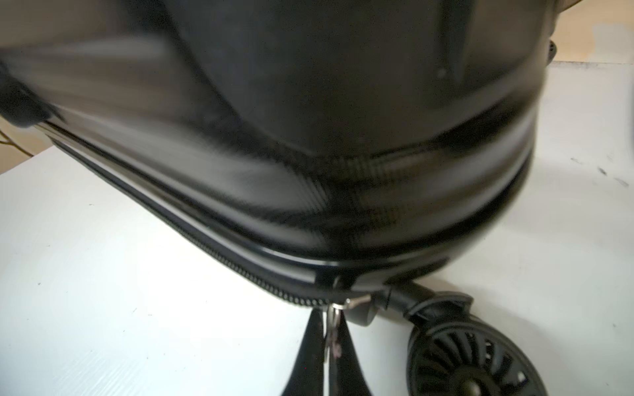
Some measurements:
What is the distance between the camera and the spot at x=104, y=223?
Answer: roughly 269 mm
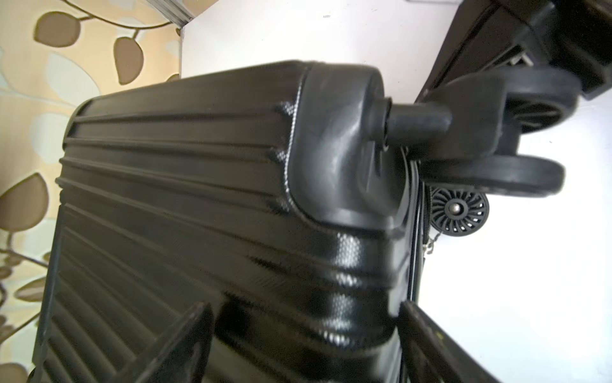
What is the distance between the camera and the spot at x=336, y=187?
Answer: roughly 82 mm
